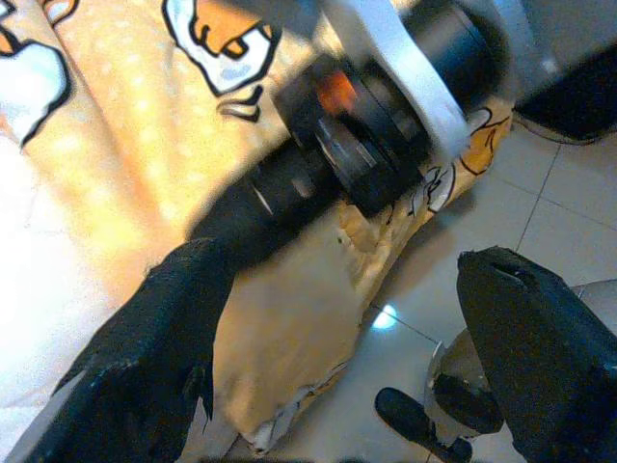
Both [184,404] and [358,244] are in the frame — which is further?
[358,244]

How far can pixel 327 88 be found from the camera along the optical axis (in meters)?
0.119

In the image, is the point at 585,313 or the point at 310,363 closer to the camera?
the point at 585,313

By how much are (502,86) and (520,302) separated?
0.086 meters

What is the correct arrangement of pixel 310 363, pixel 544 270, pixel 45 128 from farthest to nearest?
pixel 310 363 > pixel 45 128 > pixel 544 270

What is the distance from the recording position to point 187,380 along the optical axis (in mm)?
72

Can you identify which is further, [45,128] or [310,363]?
[310,363]

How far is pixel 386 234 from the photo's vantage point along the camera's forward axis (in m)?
0.517

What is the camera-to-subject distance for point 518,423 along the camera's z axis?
0.247ft

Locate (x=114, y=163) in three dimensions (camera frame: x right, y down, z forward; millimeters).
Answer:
(-131, -45, 256)

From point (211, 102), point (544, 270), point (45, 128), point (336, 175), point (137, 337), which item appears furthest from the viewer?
point (211, 102)

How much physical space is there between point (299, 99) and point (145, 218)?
0.157 m

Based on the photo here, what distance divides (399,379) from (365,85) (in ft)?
2.499

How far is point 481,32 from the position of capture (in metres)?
0.120

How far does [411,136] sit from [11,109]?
0.277m

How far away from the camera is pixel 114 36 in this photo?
0.306 metres

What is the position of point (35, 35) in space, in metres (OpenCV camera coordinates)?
(-0.206, -0.147, 0.290)

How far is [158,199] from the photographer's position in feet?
0.812

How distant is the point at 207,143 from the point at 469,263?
0.219 meters

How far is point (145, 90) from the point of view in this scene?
0.288 meters

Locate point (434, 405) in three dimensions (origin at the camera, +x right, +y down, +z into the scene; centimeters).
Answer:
(14.5, 20.7, 46.9)

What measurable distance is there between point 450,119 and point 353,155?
0.101 ft

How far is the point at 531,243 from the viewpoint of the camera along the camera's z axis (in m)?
0.970
